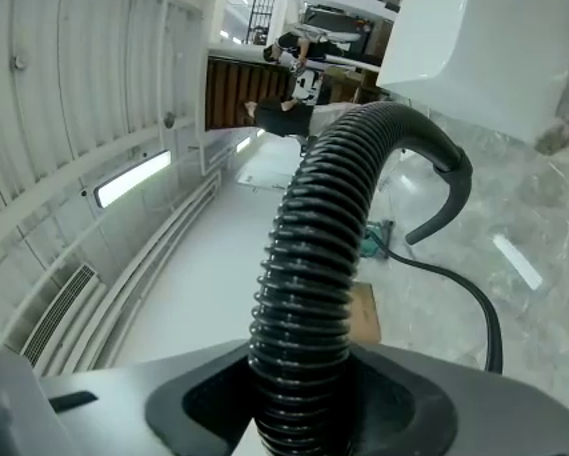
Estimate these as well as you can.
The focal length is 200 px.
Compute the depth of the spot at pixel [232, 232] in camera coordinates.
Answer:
3.46m
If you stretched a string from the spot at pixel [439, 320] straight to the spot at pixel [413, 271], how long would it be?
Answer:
0.41m
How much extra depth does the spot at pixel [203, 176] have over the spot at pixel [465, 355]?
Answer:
3.36m
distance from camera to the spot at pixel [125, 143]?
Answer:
1.80m
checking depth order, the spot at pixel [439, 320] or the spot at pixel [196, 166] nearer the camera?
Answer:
the spot at pixel [439, 320]
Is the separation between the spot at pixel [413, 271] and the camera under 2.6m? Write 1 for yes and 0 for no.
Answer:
1
